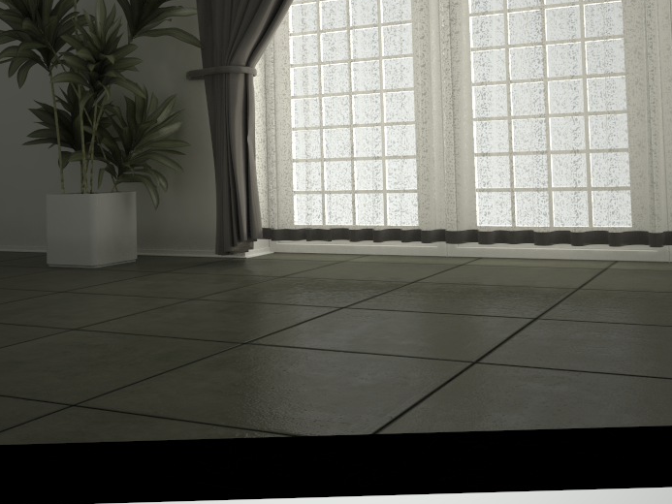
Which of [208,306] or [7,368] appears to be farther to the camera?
[208,306]

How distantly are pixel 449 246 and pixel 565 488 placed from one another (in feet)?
8.86

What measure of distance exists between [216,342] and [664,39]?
2.27 m

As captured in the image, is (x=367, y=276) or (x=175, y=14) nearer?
(x=367, y=276)

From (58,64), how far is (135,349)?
3163 mm

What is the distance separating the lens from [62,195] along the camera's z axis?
13.7ft

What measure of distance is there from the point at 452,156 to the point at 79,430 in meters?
2.52

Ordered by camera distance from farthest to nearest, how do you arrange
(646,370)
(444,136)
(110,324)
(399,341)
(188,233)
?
1. (188,233)
2. (444,136)
3. (110,324)
4. (399,341)
5. (646,370)

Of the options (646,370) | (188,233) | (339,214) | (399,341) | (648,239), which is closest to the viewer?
(646,370)

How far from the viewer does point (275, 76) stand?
4.14 meters

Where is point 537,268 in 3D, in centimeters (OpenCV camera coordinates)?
(84, 7, 364)

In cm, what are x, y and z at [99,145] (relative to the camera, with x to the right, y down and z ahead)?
(-121, -54, 434)

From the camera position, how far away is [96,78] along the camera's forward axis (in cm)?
396

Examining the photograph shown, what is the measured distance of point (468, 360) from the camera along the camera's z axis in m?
2.02

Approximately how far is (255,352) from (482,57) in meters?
2.02

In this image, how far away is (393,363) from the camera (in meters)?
2.00

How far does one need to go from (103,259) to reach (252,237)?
29.0 inches

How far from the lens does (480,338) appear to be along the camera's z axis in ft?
7.40

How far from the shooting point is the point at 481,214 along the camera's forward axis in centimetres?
373

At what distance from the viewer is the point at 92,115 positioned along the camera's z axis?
14.3 feet

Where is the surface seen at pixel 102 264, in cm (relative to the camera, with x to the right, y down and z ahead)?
(-112, 6, 415)

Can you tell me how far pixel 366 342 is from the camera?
2.24 metres
